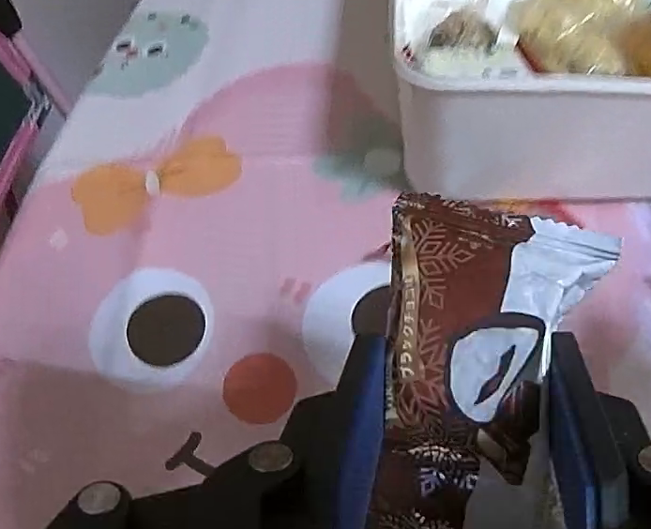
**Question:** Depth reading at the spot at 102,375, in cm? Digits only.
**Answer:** 26.5

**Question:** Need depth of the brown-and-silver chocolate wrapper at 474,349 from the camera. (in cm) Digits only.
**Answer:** 10.9

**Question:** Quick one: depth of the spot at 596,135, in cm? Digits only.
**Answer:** 24.4

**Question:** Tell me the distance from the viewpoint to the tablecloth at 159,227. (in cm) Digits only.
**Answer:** 31.5

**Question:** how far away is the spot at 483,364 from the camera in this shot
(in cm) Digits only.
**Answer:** 10.7

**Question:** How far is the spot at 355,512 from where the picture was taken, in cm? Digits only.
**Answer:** 8.0

